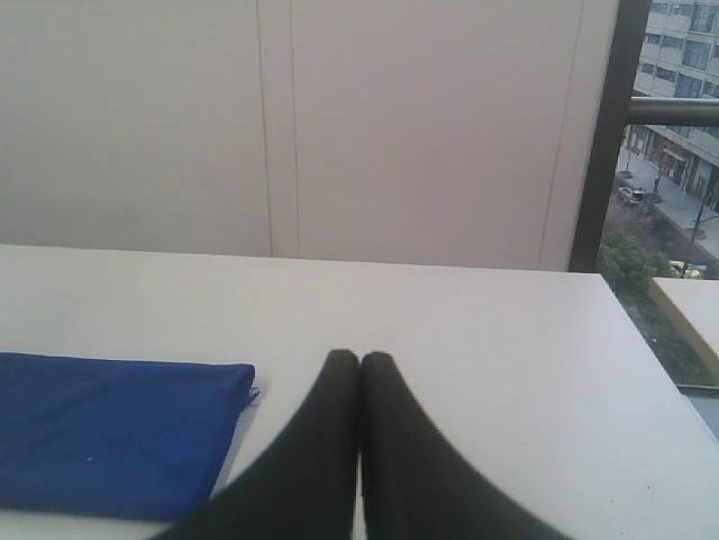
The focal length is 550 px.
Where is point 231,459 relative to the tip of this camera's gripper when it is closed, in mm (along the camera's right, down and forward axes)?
(-104, 145, 343)

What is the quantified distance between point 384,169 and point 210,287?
409 mm

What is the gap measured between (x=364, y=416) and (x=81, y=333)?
2.065 ft

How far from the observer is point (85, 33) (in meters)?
0.931

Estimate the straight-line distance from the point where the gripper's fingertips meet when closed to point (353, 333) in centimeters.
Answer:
51.9

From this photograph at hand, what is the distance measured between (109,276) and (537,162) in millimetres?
726

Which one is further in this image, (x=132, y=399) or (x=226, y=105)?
(x=226, y=105)

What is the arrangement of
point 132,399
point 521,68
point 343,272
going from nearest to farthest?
point 132,399 < point 343,272 < point 521,68

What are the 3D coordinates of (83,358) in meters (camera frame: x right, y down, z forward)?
(-0.290, 0.118, 0.591)

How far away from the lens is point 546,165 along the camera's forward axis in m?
0.998

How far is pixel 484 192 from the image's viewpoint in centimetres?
101.7

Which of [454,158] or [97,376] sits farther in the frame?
[454,158]

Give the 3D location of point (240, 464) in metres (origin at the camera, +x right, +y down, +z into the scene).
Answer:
(-0.096, 0.179, 0.458)

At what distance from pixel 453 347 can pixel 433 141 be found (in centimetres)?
47.2

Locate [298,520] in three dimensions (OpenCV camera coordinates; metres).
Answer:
(-0.007, 0.030, 0.061)

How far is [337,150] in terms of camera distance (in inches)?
38.89

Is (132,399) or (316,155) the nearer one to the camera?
(132,399)

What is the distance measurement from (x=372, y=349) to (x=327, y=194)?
469 mm

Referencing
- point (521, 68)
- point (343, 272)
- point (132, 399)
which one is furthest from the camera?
point (521, 68)

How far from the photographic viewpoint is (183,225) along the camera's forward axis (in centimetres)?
105.8

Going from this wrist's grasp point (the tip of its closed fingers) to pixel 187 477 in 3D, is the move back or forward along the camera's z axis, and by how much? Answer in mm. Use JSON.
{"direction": "forward", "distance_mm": 310}

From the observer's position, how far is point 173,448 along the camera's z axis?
458 mm

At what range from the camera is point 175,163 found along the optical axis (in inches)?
39.76

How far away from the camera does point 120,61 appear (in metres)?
0.945

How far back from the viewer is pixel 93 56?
0.944 metres

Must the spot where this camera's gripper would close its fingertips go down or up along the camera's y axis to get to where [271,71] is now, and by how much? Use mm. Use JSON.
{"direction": "up", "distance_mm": 327}

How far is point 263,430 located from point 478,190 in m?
0.660
